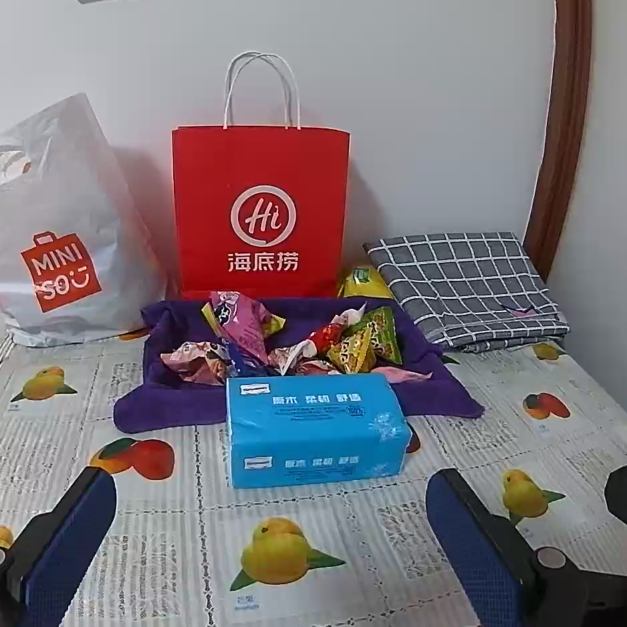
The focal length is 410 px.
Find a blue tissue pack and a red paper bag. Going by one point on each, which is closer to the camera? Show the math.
Blue tissue pack: at (339, 426), depth ~ 33.3 cm
Red paper bag: at (257, 194), depth ~ 49.3 cm
Comparison: 33.3 < 49.3
Closer to the camera: blue tissue pack
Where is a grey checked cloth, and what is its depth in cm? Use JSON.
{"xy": [472, 291], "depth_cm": 61.6}
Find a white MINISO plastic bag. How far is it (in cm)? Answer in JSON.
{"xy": [57, 239], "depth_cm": 43.7}
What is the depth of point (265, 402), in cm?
35.2
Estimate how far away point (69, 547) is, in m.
0.078
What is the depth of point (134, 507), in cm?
32.1
